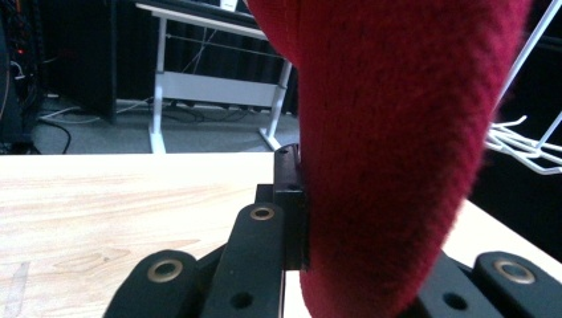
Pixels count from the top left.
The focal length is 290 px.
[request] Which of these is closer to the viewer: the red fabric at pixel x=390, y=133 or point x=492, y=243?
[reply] the red fabric at pixel x=390, y=133
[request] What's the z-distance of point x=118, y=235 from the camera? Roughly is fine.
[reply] ~31 cm
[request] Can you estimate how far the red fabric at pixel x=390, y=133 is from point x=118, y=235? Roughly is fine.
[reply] ~33 cm
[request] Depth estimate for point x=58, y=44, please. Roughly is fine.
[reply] ~143 cm
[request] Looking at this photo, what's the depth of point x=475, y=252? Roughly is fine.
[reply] ~45 cm
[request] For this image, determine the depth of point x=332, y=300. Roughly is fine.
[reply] ~8 cm
